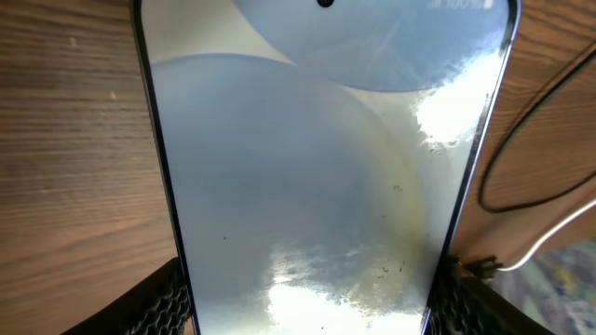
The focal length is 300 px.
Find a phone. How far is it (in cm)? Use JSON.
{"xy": [321, 98], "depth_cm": 6.7}
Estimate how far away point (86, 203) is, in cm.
15.4
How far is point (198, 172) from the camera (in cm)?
7.4
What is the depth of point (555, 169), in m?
0.33
